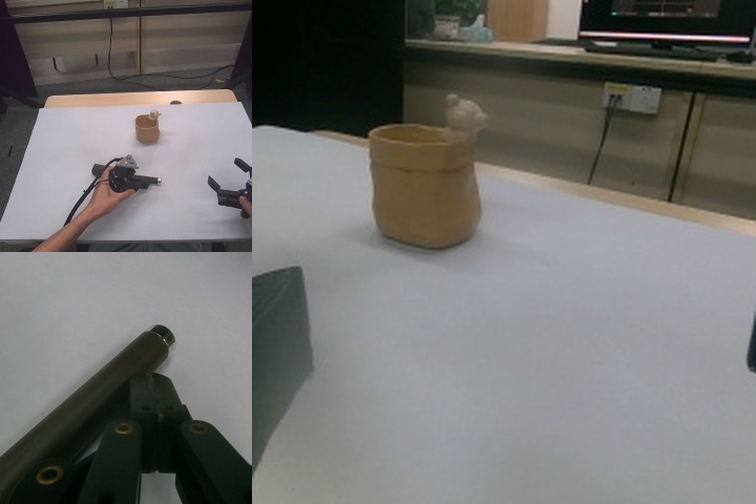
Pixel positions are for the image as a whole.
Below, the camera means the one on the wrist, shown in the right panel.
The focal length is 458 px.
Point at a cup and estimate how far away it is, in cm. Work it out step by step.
Pixel: (425, 183)
Endpoints: (370, 167), (475, 174)
Size in pixels = √((475 - 370)² + (174 - 167)²) = 105 px
Physical size ≈ 7.7 cm
Distance from the camera = focal length · physical size / size in pixels = 458 · 7.7 / 105 = 33.6 cm
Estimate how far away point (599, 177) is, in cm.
154.1
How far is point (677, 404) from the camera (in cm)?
20.9
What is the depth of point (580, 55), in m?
1.37
